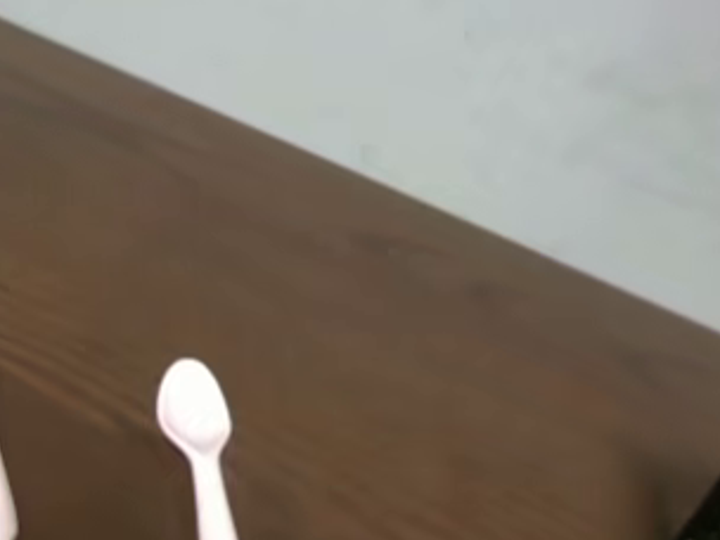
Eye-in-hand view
- what depth is the spot at pixel <588, 491> at
- Approx. 0.410 meters.
- How far is the spot at pixel <174, 53> away from the spot at pixel <313, 429>?
- Approx. 0.368 meters.
- Based on this photo, what's the distance between the spot at pixel <714, 463> and the spot at pixel <529, 406>?
- Approx. 0.127 meters.
- Is the distance from the camera to the spot at pixel <204, 472> smaller than the distance from the camera to the spot at pixel <174, 53>?
- Yes.
- How far away does the spot at pixel <529, 406> sit from the point where this was shot?
- Approx. 0.454 meters.
- Please compute the straight-line distance between the spot at pixel <588, 491> and the spot at pixel <204, 472>.
- Approx. 0.212 meters.
- Quick one: depth of the spot at pixel <313, 429>?
- Approx. 0.370 meters.
